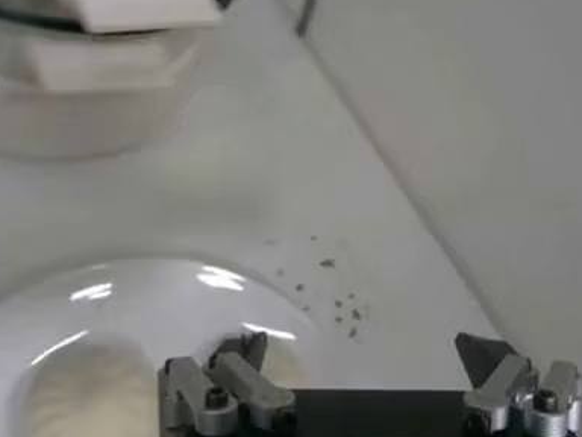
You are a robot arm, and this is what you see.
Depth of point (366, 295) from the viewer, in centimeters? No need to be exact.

About 46 centimeters

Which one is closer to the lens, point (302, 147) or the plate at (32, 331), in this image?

The plate at (32, 331)

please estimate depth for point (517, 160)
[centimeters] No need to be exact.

About 46 centimeters

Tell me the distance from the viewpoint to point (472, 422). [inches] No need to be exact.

About 6 inches

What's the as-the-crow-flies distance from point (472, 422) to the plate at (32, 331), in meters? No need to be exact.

About 0.30 meters

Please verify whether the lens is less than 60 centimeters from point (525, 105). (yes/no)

Yes

